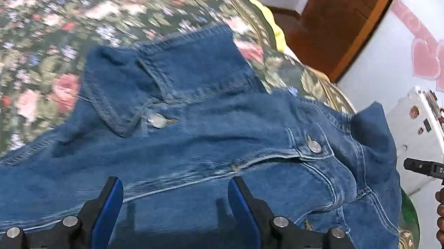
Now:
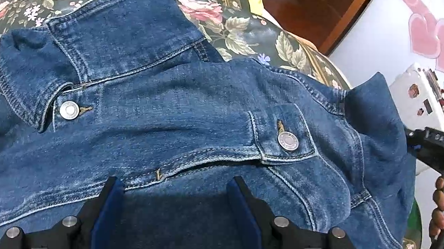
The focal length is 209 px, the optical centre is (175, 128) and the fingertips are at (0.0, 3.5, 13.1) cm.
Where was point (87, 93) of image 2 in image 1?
[171, 108]
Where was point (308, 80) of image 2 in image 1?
[324, 107]
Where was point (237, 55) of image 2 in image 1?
[275, 87]
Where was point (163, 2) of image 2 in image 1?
[228, 44]
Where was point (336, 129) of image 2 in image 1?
[344, 142]
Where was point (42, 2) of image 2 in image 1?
[115, 25]
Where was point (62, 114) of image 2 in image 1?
[151, 123]
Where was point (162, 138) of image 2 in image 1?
[234, 143]
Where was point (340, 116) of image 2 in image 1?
[347, 133]
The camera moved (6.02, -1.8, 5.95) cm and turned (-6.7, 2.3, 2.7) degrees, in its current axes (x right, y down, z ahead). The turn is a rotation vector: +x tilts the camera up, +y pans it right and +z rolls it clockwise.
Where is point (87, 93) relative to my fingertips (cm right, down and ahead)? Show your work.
Same point in image 1: (171, 108)
Lens distortion: too large to triangulate
Depth by eye ≈ 16.3 cm
Right of the camera ≈ -7.5 cm
Down from the camera ≈ -2.9 cm
From the fingertips = (right, down, depth) - fingertips = (-7.5, -2.9, 16.3) - (0.0, 3.5, 13.1) = (-7.5, -6.4, 3.2) cm
Would closing now pinch that exact spot? no
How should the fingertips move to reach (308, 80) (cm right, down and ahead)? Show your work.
Same point in image 1: (324, 107)
Lens distortion: too large to triangulate
Depth by eye ≈ 17.7 cm
Right of the camera ≈ 13.5 cm
Down from the camera ≈ -4.9 cm
From the fingertips = (right, down, depth) - fingertips = (13.5, -4.9, 17.7) - (0.0, 3.5, 13.1) = (13.5, -8.4, 4.6) cm
Would closing now pinch that exact spot? no
